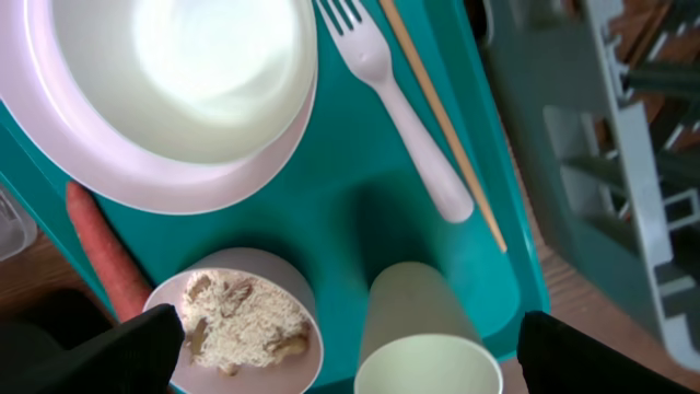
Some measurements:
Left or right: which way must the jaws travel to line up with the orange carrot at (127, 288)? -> Left, no doubt.
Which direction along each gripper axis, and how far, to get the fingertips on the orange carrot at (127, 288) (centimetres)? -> In the end effector's frame, the offset from the fingertips to the orange carrot at (127, 288) is 16 cm to the left, 9 cm down and 12 cm forward.
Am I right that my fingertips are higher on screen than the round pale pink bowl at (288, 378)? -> Yes.
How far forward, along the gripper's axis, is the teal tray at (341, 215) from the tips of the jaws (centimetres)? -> About 14 cm.
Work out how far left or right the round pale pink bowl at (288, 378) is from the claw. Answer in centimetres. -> About 4 cm to the left, I think.
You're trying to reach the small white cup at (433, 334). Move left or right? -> Looks like right.
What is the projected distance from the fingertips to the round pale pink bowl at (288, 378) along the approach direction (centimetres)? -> 10 cm or so.
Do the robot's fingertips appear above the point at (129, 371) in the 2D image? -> Yes.
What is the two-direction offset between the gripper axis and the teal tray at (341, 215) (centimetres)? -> In the gripper frame, pointing the fingers straight at the teal tray at (341, 215) calls for a shift of 1 cm to the left and 5 cm down.
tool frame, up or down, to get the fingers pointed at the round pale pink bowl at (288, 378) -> Move down.
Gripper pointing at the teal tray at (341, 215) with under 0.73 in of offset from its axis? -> no
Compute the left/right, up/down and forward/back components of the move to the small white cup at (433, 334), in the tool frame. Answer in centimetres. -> You'd move 4 cm to the right, 6 cm down and 5 cm forward.
